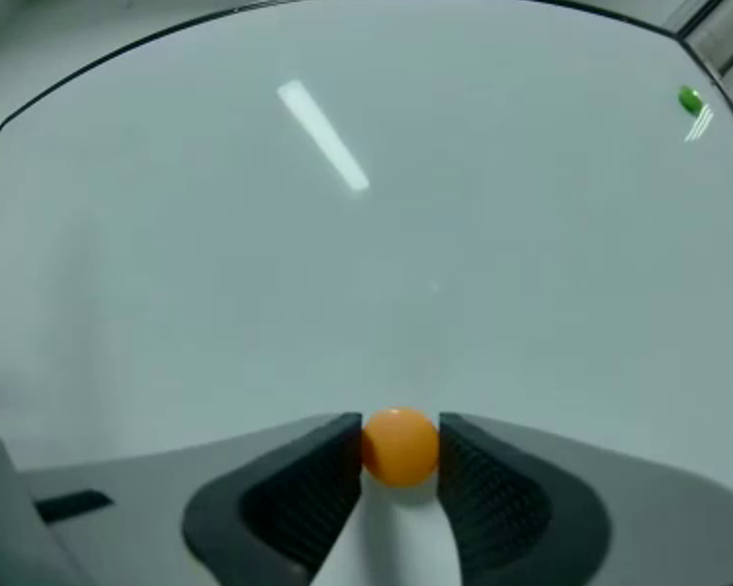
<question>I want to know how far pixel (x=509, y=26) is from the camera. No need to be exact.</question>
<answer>Approx. 7 inches</answer>
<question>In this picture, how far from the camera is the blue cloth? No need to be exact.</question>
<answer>Not visible</answer>
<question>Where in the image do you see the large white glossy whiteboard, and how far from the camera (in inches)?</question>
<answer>(x=364, y=229), 6 inches</answer>
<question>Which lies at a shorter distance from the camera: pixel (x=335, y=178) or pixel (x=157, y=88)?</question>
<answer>Pixel (x=335, y=178)</answer>
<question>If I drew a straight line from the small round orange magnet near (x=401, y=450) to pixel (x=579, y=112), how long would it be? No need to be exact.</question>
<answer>Approx. 9 inches</answer>
